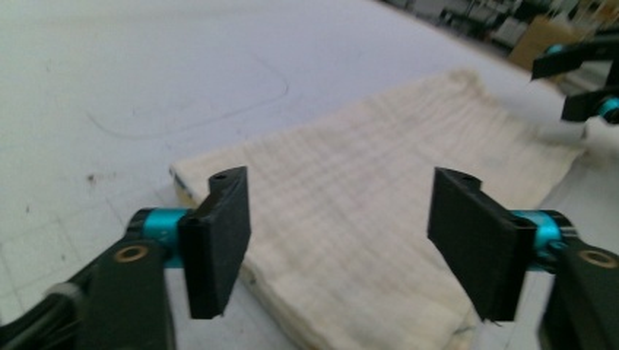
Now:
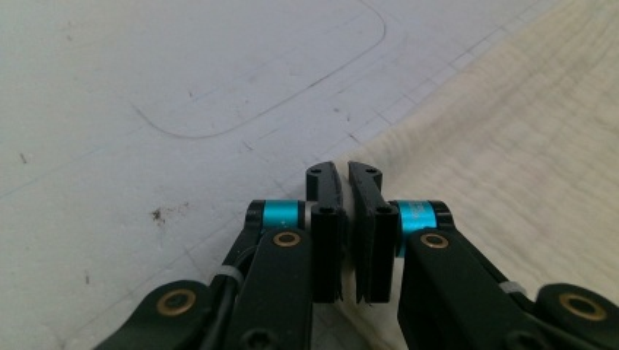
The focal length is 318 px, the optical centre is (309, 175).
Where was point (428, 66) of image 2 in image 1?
[314, 113]
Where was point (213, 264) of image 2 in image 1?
[126, 209]
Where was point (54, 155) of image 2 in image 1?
[18, 138]
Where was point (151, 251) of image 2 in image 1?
[81, 200]
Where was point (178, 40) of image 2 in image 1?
[132, 79]
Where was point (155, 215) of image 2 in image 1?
[89, 177]
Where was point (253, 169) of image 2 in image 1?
[169, 160]
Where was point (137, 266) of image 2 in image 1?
[68, 207]
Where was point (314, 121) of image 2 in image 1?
[222, 137]
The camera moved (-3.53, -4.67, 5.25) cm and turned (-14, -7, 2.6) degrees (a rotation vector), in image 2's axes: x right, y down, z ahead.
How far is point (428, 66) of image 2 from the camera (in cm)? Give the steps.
Match in image 1: (314, 113)
Lens distortion: small
With the camera's turn undone = (314, 113) rotated by (14, 7, -2.6) degrees = (350, 24)
Shift in x = 350 - 428 = -78 px
Pixels from centre = 350 - 309 = 41 px
Depth = (focal length * move right - pixels from centre * move ahead) / shift = (318 * (-3.53) - 41 * 5.25) / (-78) = (-1122.54 - 215.25) / (-78) = -1337.79 / (-78) = 17.2 cm
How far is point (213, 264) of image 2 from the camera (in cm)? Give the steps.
Match in image 1: (126, 209)
Lens distortion: small
With the camera's turn undone = (126, 209) rotated by (14, 7, -2.6) degrees = (174, 138)
Shift in y = 138 - 264 = -126 px
Pixels from centre = 138 - 175 = -37 px
Depth = (focal length * move down - pixels from centre * move ahead) / shift = (318 * (-4.67) - (-37) * 5.25) / (-126) = (-1485.06 - (-194.25)) / (-126) = -1290.81 / (-126) = 10.2 cm
